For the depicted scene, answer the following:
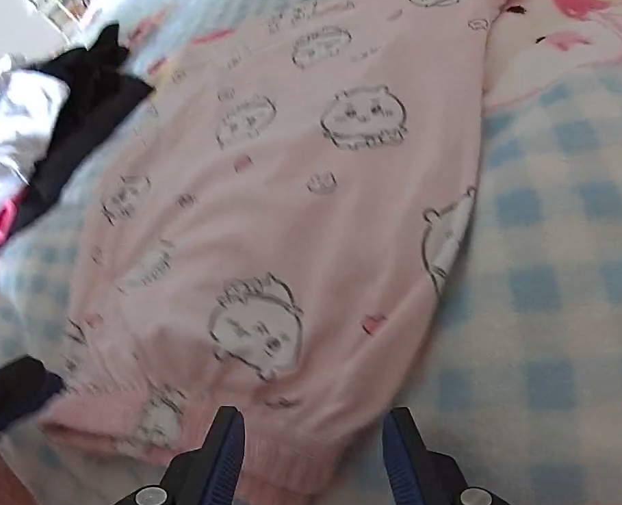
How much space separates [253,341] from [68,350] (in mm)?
144

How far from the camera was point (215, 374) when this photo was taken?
0.511 ft

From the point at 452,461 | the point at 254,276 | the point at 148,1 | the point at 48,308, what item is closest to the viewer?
the point at 452,461

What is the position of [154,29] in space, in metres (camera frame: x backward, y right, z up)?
(-0.590, -0.251, 0.376)

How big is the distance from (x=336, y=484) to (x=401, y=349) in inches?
2.04

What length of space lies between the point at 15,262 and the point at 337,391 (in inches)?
11.87

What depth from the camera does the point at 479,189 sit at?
0.482ft

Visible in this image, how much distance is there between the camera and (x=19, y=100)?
15.21 inches

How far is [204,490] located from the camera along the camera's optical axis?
0.074m

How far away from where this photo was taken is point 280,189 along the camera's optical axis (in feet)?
0.620

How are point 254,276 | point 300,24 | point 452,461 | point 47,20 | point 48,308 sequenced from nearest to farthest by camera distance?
point 452,461
point 254,276
point 48,308
point 300,24
point 47,20

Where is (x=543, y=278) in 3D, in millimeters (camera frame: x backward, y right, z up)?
(-117, 73, -6)

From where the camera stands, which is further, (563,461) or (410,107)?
(410,107)

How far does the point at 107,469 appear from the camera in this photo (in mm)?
173

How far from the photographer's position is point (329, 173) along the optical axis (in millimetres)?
182

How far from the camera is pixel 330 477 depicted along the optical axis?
0.424 ft

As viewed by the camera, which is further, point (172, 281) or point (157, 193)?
point (157, 193)

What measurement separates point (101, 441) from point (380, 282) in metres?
0.154

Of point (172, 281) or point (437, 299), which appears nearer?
point (437, 299)

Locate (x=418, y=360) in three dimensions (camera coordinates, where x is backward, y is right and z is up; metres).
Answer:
(-0.130, 0.035, -0.034)

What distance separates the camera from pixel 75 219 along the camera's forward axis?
29.0 centimetres

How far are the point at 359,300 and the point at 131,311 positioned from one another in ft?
0.394

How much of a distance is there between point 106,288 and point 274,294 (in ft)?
0.414
